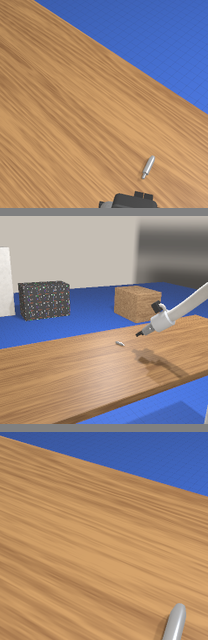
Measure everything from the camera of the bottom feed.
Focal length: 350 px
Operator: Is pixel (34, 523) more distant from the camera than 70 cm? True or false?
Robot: false
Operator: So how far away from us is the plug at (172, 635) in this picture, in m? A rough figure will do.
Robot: From the lens, the plug at (172, 635) is about 0.21 m away.
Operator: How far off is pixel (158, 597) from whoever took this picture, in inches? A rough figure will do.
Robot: Pixel (158, 597) appears at a camera distance of 10 in.
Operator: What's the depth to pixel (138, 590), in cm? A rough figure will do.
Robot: Pixel (138, 590) appears at a camera distance of 26 cm.
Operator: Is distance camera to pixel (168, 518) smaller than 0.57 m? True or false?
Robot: true
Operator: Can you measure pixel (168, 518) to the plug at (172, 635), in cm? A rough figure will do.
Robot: The real-world distance between pixel (168, 518) and the plug at (172, 635) is approximately 15 cm.
